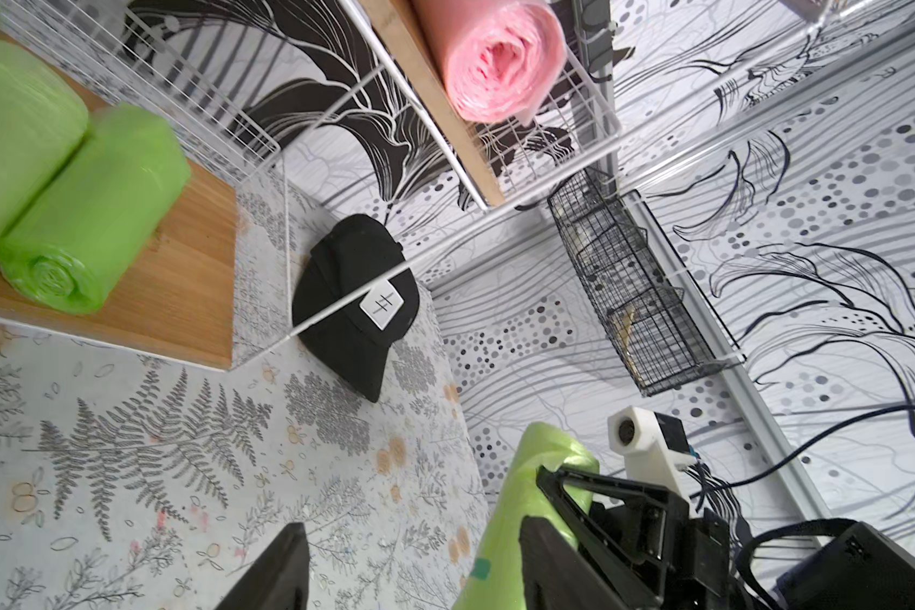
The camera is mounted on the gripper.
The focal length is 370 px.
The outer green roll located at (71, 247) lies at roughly 18.9 cm from the camera.
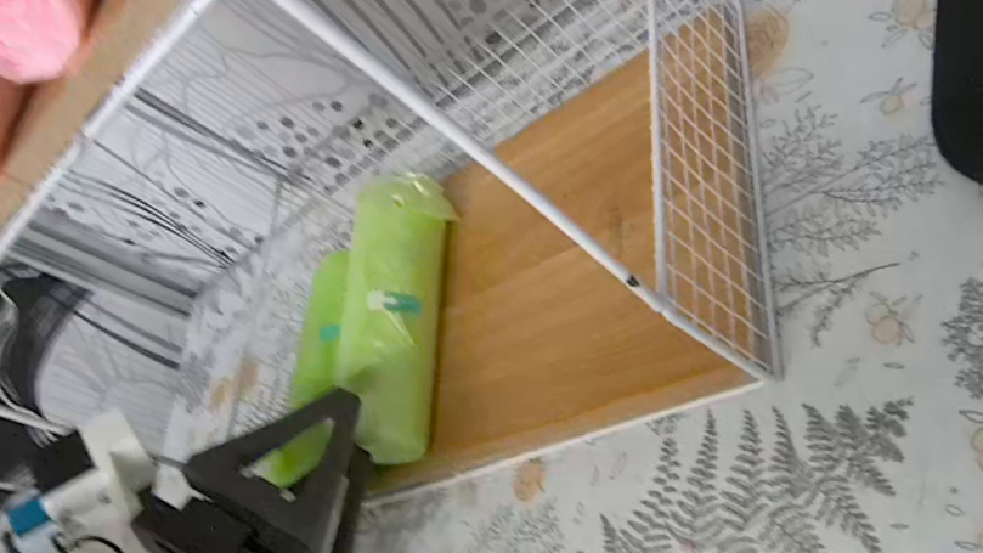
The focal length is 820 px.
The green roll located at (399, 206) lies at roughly 48.4 cm from the camera.
